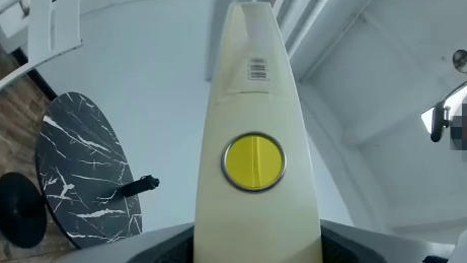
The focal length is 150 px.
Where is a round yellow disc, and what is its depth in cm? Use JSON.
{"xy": [253, 161], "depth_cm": 10.2}
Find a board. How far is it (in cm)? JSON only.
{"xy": [255, 94], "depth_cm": 11.8}
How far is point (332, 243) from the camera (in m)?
0.078
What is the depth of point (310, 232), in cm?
8.9
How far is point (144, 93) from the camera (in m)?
1.334
